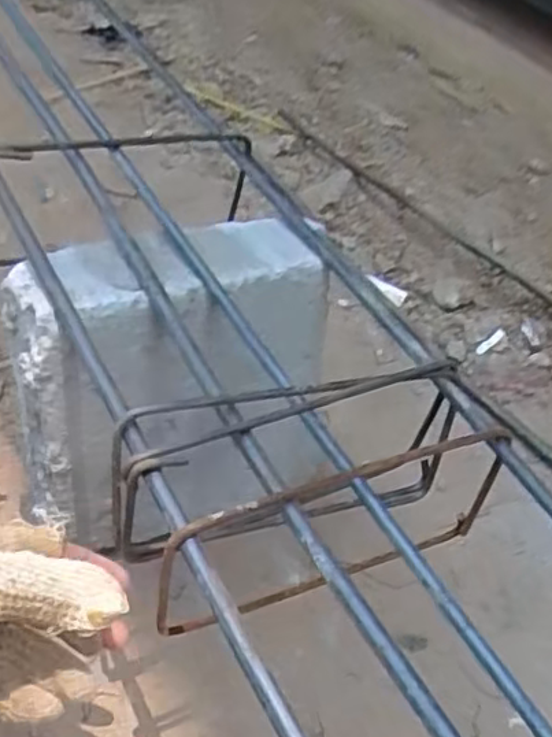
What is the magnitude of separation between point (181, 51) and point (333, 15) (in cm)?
23.6

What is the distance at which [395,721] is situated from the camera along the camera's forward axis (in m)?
0.500

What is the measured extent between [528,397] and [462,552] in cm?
21.0

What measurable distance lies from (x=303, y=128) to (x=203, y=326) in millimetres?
645

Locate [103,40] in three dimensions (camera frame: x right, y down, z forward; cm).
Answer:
(-24.3, -44.3, 122.2)

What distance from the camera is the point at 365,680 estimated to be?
51.0cm

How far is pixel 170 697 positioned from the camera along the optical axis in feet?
1.670

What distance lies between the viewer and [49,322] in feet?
1.477

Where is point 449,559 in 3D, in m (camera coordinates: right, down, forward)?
(0.132, 0.146, 0.596)

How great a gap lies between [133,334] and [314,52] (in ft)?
2.818

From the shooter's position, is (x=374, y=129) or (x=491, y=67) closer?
(x=374, y=129)

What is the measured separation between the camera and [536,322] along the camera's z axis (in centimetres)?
82.8

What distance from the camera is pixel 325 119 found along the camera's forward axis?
1091 millimetres

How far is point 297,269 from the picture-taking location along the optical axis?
51.1 cm

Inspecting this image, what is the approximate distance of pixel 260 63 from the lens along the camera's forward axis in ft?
3.966

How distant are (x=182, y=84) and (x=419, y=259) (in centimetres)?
45.7

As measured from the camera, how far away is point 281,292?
1.681 ft

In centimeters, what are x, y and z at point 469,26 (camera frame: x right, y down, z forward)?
(27.1, -46.8, 126.1)
